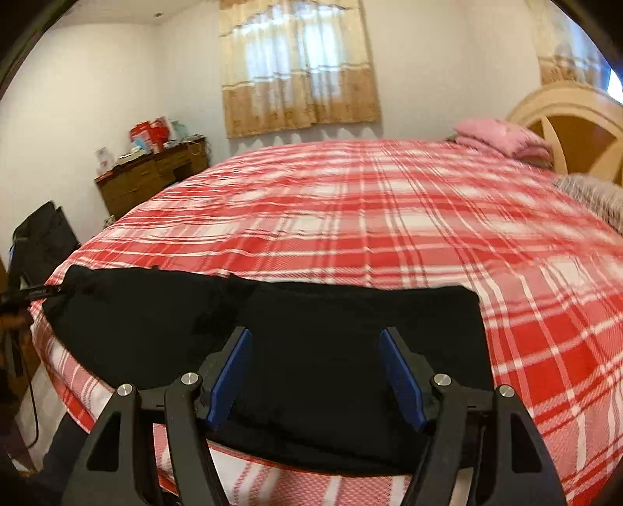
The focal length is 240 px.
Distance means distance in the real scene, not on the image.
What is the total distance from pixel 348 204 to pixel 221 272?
0.796ft

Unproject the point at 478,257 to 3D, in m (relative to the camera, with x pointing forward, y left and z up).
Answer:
(0.224, -0.186, 0.012)

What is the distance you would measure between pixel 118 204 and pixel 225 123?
1.343 meters

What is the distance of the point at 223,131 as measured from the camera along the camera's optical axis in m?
2.147

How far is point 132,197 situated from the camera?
1.456 meters

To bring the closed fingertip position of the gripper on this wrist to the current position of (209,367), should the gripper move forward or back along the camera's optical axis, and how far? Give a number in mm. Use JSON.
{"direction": "back", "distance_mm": 50}

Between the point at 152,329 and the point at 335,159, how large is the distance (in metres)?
0.755

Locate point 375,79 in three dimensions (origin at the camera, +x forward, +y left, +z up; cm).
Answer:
(163.7, -56.2, 173.1)

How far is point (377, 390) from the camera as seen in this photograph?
13.1cm

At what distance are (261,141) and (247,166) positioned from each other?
1.625 metres

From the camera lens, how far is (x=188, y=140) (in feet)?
6.521

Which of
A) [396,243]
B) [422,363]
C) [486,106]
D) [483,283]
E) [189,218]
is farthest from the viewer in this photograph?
[486,106]

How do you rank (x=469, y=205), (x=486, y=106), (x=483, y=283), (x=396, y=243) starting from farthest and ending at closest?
(x=486, y=106), (x=469, y=205), (x=396, y=243), (x=483, y=283)

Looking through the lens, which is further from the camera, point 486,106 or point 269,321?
point 486,106

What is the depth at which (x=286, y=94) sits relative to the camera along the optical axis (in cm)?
181.0

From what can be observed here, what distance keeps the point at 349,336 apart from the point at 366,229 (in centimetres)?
18.6

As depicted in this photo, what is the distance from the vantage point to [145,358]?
0.558 ft

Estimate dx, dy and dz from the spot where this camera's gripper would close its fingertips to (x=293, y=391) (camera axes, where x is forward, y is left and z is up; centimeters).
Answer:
(1.1, 1.4, -4.3)

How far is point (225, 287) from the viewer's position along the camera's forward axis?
0.225 meters

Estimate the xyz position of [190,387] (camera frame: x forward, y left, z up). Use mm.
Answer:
(66, 42, -40)

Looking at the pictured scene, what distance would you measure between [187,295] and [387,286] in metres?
0.201

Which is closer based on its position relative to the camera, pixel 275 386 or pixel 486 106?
pixel 275 386

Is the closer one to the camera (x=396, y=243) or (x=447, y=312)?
(x=447, y=312)

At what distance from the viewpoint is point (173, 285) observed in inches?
9.45

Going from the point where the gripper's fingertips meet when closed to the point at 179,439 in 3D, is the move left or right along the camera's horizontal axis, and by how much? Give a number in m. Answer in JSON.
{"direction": "left", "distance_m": 0.037}

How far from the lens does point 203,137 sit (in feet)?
7.021

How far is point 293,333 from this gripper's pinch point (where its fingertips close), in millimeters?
52
